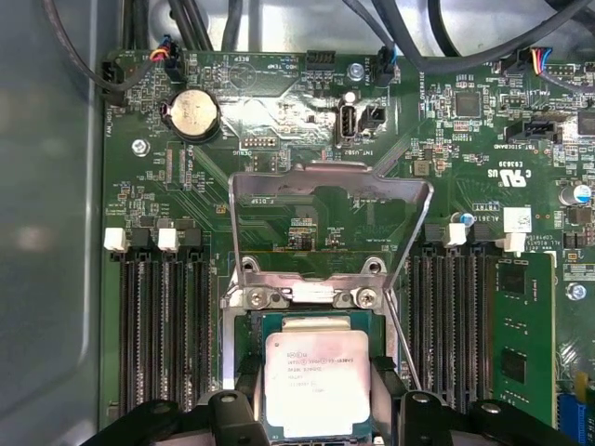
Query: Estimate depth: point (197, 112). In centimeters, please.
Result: That's 15.6 cm.
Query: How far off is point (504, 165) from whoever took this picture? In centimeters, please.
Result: Close to 16.7 cm.
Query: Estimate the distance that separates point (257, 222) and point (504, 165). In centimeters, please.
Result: Just about 11.5 cm.
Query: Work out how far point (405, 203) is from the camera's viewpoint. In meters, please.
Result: It's 0.164 m away.
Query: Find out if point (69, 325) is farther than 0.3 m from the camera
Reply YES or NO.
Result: NO.
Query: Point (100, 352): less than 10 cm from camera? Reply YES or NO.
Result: NO.
